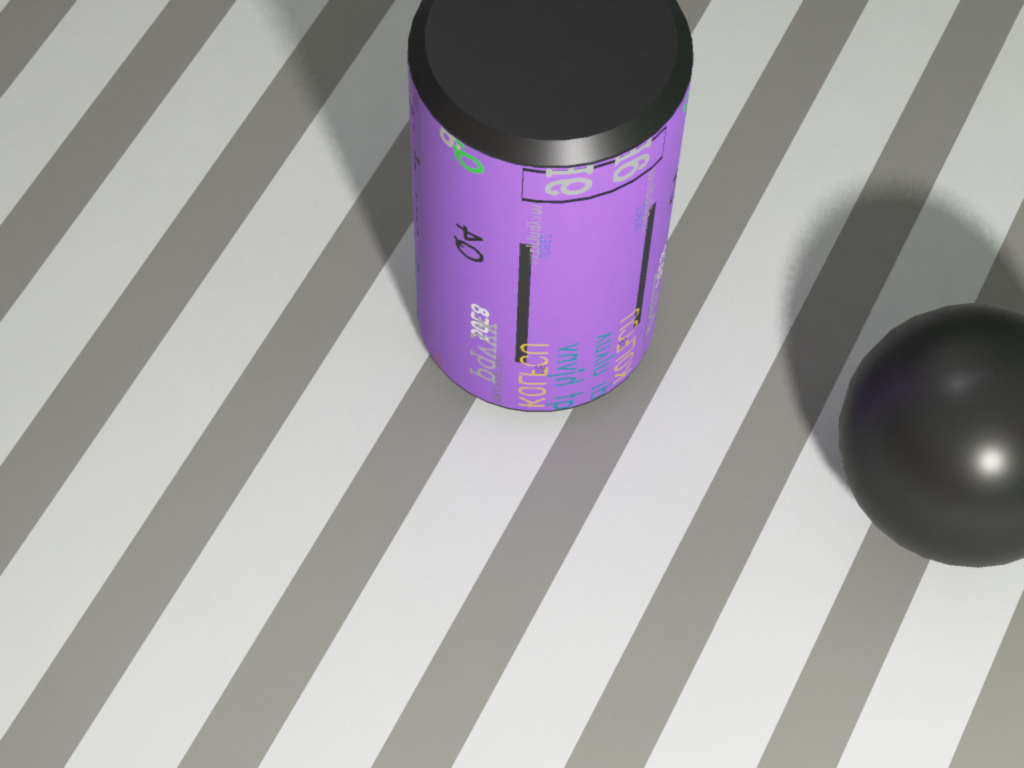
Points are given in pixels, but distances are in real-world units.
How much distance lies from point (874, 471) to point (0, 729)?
0.226 metres

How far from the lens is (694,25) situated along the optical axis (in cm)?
65.1

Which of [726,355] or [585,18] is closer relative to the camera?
[585,18]

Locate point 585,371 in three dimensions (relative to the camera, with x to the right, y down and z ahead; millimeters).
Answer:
(19, -3, 565)

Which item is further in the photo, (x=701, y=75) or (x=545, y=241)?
(x=701, y=75)

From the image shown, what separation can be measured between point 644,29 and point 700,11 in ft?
0.539

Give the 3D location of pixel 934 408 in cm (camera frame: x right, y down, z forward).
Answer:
(10.1, 0.6, 51.6)

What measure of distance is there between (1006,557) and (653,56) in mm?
153

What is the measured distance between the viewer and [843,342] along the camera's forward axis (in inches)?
23.51

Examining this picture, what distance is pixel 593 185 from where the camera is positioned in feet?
1.607

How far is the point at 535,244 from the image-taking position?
50.8 cm

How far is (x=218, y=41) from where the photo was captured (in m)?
0.645

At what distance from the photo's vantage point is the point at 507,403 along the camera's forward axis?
577mm

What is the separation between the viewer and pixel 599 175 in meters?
0.487

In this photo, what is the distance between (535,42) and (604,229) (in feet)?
0.155

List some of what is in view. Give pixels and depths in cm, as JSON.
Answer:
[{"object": "ball", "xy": [942, 435], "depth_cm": 51.5}]

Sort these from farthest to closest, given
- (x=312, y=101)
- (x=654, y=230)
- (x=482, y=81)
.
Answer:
(x=312, y=101), (x=654, y=230), (x=482, y=81)

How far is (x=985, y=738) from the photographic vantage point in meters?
0.541
